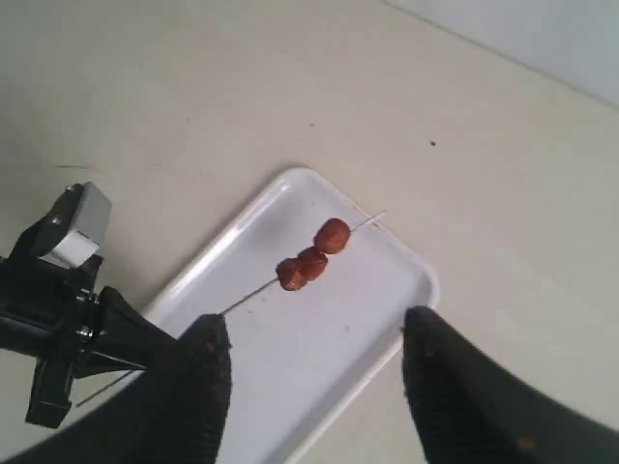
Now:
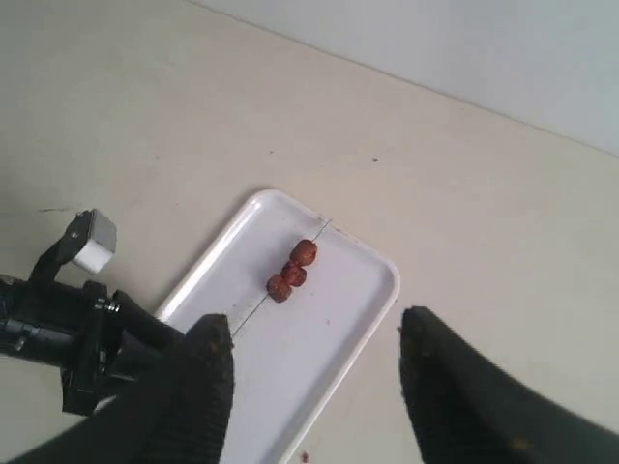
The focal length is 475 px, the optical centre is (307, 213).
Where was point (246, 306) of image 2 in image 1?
[259, 298]
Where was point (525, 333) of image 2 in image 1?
[587, 377]
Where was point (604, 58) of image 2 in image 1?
out of view
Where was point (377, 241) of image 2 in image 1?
[417, 241]
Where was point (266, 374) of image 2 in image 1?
[272, 378]
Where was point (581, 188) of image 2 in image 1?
out of view
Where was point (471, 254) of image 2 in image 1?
[531, 272]
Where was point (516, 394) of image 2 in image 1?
on the gripper
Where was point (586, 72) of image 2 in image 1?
out of view
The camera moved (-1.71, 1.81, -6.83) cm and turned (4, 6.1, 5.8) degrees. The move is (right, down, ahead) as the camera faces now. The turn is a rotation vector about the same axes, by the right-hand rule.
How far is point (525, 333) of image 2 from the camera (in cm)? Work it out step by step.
Match in image 1: (587, 377)
Lens distortion: small
With the camera's turn undone = (587, 377) rotated by (-4, -6.1, -5.8) degrees = (544, 378)
Parallax in y = 378 - 333 = 45 px
Pixels from centre = 378 - 213 = 165 px
Depth = (focal length * move down - pixels from centre * move ahead) / parallax = (475 * 1.81 - 165 * (-6.83)) / 45 = (859.75 - (-1126.95)) / 45 = 1986.7 / 45 = 44.1 cm
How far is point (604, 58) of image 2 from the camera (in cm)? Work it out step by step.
Match in image 1: out of view, so can't triangulate
Estimated depth ≈ 38.5 cm
